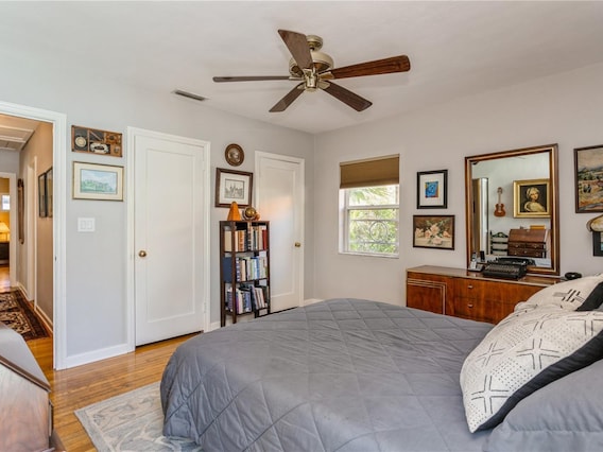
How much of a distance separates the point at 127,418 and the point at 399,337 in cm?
176

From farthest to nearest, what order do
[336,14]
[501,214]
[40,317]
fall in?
1. [40,317]
2. [501,214]
3. [336,14]

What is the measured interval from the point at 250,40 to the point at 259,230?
220 cm

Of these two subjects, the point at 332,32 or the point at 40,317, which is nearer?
the point at 332,32

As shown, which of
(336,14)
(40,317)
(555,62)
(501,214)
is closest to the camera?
(336,14)

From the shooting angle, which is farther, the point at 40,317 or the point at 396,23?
the point at 40,317

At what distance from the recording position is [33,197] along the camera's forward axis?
4.96 meters

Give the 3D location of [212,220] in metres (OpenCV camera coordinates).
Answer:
(-1.01, -0.07, 4.04)

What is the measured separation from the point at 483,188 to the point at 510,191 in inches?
9.8

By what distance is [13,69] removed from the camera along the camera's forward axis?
2782 millimetres

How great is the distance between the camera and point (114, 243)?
3.31 metres

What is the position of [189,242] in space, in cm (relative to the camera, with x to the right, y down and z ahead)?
(-122, 18, 386)

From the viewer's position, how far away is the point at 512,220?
3370mm

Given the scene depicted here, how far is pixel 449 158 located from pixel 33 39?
3839mm

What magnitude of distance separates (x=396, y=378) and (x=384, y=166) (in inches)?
134

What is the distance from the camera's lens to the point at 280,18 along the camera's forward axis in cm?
228

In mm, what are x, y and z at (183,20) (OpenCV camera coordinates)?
(-775, -1348, 2322)

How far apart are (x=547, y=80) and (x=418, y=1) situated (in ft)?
6.07

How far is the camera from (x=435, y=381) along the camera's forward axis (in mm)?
1353

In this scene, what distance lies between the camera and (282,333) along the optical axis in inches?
77.3

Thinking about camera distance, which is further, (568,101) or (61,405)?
(568,101)

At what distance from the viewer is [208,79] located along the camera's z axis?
3.24 meters

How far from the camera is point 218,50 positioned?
2705mm
